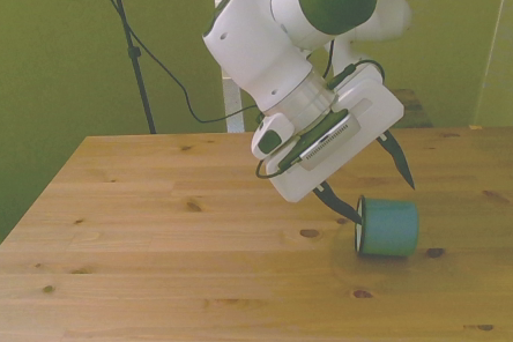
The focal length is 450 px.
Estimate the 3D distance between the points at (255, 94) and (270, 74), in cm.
3.6
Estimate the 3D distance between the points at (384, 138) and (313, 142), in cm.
9.4
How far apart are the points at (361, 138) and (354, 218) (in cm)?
12.1
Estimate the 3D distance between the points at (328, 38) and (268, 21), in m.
0.079
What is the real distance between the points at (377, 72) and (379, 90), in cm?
2.6
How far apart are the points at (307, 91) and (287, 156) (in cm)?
9.5
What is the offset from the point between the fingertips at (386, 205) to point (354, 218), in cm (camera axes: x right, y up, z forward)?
-4.7, -1.9, -0.6
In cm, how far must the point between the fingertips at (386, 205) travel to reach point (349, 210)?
5.6
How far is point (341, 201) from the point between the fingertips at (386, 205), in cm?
6.8
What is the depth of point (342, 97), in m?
0.570
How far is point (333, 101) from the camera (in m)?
0.574
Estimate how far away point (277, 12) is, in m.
0.561
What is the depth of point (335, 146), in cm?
59.2
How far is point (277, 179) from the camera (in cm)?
60.1
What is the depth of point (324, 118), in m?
0.571
